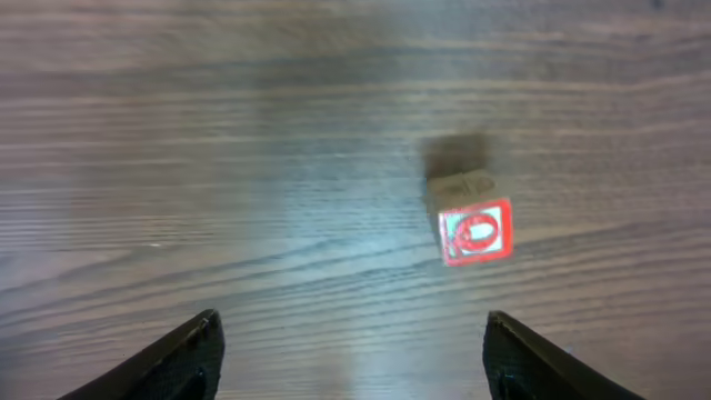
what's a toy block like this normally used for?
playing, stacking or learning letters

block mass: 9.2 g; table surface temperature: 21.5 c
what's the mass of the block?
9.2 g

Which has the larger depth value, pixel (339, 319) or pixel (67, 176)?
pixel (339, 319)

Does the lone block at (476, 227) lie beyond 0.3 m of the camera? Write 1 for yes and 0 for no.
0

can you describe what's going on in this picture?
a small wooden block with a red and white face sits on a dark wood-grain surface. two black gripper fingers come in from the bottom edge, and the view is a bit blurry.

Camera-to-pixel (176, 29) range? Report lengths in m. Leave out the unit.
0.146

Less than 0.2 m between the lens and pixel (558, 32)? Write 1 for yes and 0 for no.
1

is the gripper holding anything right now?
no, the gripper is open and there's nothing between its fingers.

